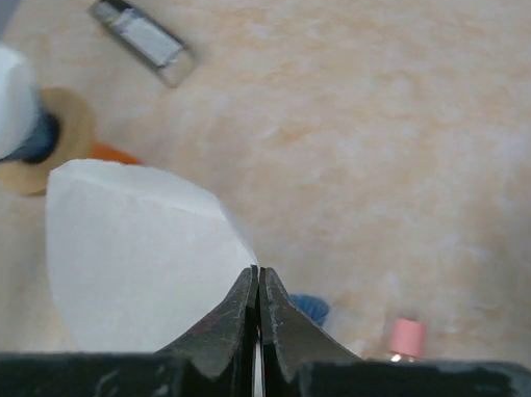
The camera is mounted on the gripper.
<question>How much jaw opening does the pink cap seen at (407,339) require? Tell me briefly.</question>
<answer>It's about 2.9 cm across.</answer>
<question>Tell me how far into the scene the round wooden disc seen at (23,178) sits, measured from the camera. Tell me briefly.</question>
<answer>It's roughly 39.6 cm from the lens.</answer>
